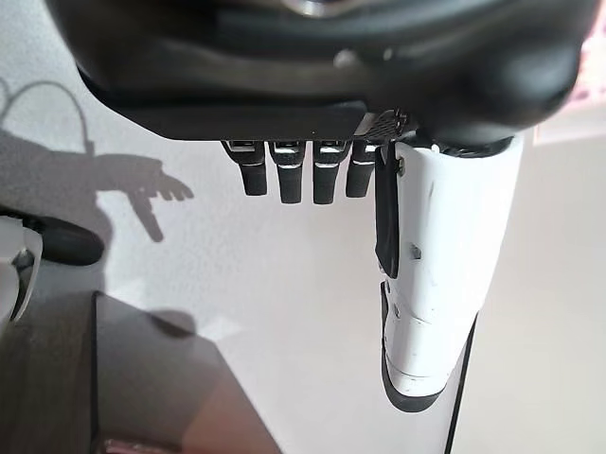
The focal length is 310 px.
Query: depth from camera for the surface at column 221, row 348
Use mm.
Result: In this image, the depth of the surface at column 221, row 348 is roughly 740 mm.
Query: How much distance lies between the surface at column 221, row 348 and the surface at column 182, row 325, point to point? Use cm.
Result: Straight-line distance, the surface at column 221, row 348 to the surface at column 182, row 325: 11.6 cm.
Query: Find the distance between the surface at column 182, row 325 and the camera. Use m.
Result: The surface at column 182, row 325 appears at a camera distance of 0.682 m.
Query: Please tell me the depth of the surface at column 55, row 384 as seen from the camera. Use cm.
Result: The surface at column 55, row 384 appears at a camera distance of 54.0 cm.
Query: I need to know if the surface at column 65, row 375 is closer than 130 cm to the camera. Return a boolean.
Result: True
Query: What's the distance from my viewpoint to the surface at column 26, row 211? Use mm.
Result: The depth of the surface at column 26, row 211 is 509 mm.
